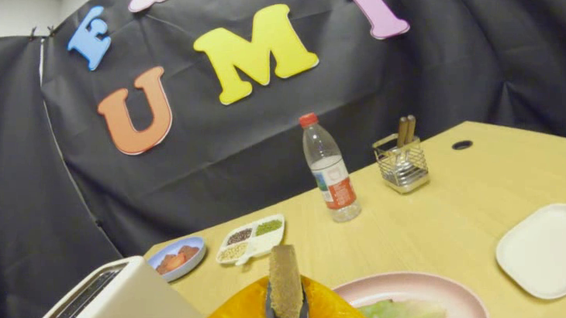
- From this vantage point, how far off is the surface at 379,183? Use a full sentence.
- The depth of the surface at 379,183 is 529 millimeters.
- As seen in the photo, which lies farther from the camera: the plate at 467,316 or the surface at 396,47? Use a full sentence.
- As for the plate at 467,316 and the surface at 396,47, the farther away is the surface at 396,47.
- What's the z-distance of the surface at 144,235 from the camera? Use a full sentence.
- Relative to the camera, the surface at 144,235 sits at a depth of 847 millimeters.
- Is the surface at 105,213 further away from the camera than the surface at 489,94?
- Yes
